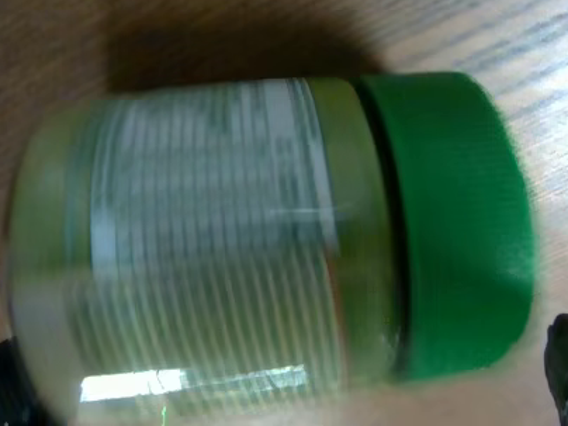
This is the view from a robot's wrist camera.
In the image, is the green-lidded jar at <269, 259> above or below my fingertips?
above
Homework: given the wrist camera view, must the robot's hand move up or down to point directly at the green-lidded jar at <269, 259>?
up
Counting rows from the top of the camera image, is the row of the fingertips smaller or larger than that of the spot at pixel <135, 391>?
smaller
